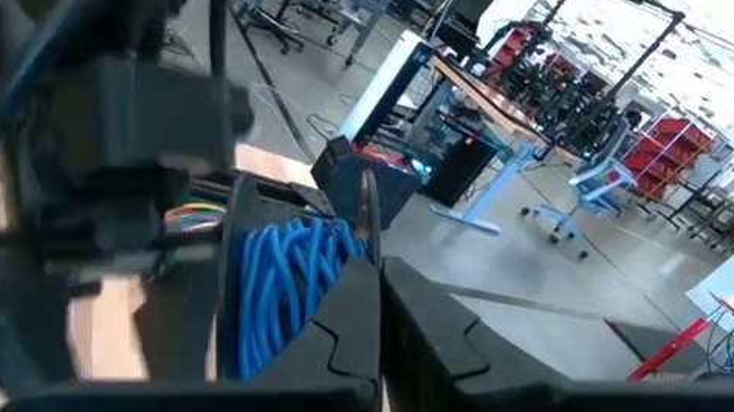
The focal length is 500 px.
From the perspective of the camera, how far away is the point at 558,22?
3872mm

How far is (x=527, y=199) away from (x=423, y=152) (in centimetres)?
166.2

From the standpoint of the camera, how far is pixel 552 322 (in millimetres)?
3016

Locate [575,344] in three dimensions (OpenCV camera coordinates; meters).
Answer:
(1.180, 0.789, 2.950)

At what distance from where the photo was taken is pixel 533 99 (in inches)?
147.53

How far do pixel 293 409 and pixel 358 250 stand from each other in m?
0.084

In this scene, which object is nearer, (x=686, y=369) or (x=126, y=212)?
(x=126, y=212)

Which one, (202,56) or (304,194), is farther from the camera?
(202,56)

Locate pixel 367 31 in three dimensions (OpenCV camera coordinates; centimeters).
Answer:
(0.0, -185.2, 523.8)

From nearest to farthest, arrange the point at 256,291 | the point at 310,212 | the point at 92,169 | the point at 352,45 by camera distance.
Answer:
the point at 256,291, the point at 92,169, the point at 310,212, the point at 352,45

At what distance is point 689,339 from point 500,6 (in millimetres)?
2595

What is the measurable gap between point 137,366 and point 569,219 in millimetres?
4720

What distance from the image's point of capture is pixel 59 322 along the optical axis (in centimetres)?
16.1

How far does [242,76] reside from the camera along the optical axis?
3.400 m

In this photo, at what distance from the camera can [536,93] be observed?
3.731 metres

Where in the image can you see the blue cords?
(285, 290)

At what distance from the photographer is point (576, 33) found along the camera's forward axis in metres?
3.850

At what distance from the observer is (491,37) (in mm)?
3865
